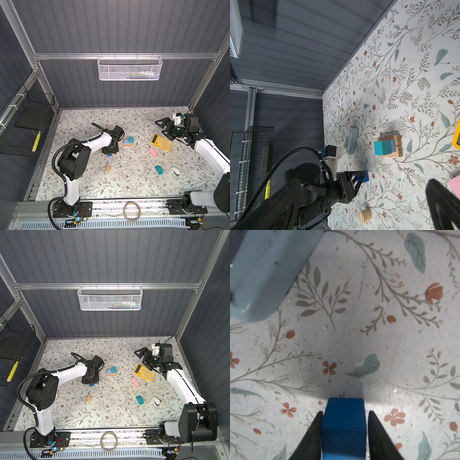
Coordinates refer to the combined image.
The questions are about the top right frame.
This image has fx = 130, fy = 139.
The gripper, to aim squarely at the tan cylinder at (365, 215), must move in the image down.
For the fingers to line up with the tan cylinder at (365, 215), the hand should shift 0.7 cm right.
In the photo, the pale blue stapler at (352, 142) is found to the left of the gripper.
